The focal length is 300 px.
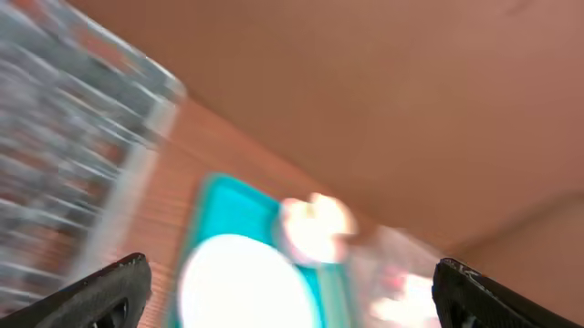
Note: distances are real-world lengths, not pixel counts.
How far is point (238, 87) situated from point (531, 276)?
0.985 meters

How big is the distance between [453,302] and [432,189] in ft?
2.635

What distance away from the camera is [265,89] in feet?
1.986

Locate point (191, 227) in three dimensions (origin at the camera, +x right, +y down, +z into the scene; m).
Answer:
(-0.139, 0.085, 0.403)

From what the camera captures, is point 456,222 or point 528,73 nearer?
point 528,73

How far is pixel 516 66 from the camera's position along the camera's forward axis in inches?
23.32

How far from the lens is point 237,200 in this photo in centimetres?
49.7

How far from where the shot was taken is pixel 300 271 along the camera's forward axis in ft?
1.634

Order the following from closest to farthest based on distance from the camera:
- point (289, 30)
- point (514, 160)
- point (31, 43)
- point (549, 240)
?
1. point (31, 43)
2. point (289, 30)
3. point (514, 160)
4. point (549, 240)

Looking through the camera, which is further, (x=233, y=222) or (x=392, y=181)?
(x=392, y=181)

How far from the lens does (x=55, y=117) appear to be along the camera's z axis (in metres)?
0.341

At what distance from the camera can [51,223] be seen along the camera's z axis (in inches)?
10.98

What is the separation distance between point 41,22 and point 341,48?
444 mm

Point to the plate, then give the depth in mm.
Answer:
[243, 282], 394 mm

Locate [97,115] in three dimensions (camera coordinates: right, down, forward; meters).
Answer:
(-0.256, -0.065, 0.384)

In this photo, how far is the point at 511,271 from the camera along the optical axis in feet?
2.972

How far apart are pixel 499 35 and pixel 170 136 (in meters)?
0.625

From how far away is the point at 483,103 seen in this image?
2.118 feet
